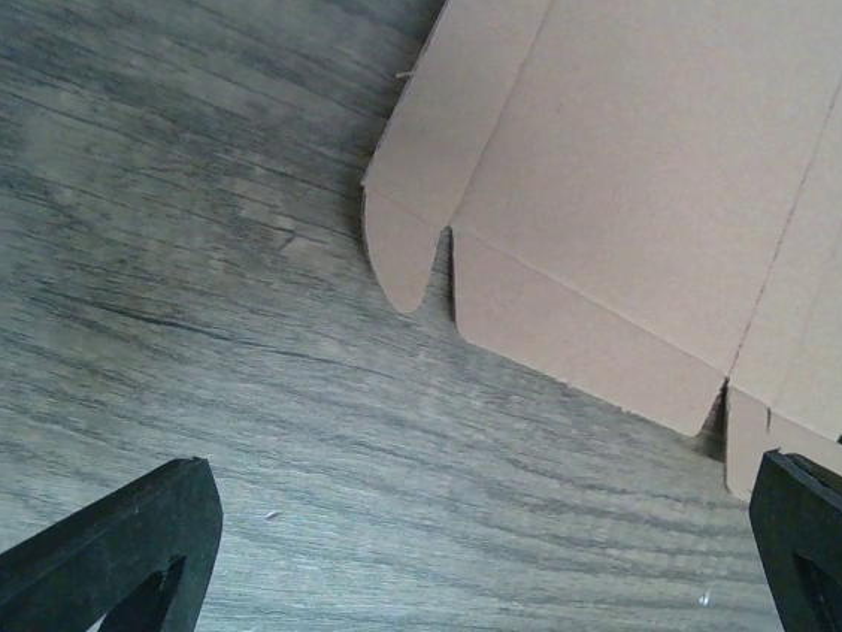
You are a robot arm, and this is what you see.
The box at (671, 124): left or right of the hand? Right.
Along the approach direction, how far must the gripper still advance to reach the box at (671, 124)? Approx. 132 millimetres.
